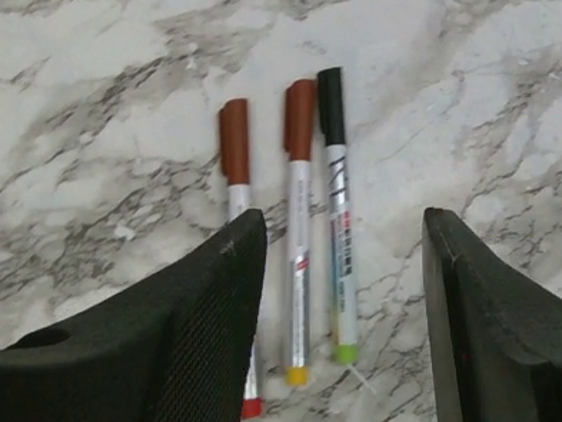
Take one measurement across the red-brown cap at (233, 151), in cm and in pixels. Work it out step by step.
Actual span ≈ 4.0 cm
Opposite edges: (233, 99), (233, 183)
Span in pixels = 183 − 99 = 84 px
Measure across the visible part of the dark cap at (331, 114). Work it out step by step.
Actual span ≈ 3.7 cm
Opposite edges: (328, 69), (333, 143)
Span in pixels = √((333 − 328)² + (143 − 69)²) = 74 px
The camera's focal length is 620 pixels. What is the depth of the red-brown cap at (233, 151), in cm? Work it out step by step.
Distance = focal length × actual span ÷ span in pixels = 620 × 4.0 ÷ 84 = 29.5 cm
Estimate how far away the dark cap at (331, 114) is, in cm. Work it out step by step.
Distance = focal length × actual span ÷ span in pixels = 620 × 3.7 ÷ 74 = 31.0 cm
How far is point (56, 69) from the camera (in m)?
0.288
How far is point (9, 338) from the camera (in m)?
0.253
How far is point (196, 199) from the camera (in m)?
0.286
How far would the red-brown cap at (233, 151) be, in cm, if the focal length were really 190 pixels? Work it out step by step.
Distance = focal length × actual span ÷ span in pixels = 190 × 4.0 ÷ 84 = 9.0 cm
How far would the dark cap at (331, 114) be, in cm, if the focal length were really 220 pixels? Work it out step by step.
Distance = focal length × actual span ÷ span in pixels = 220 × 3.7 ÷ 74 = 11.0 cm
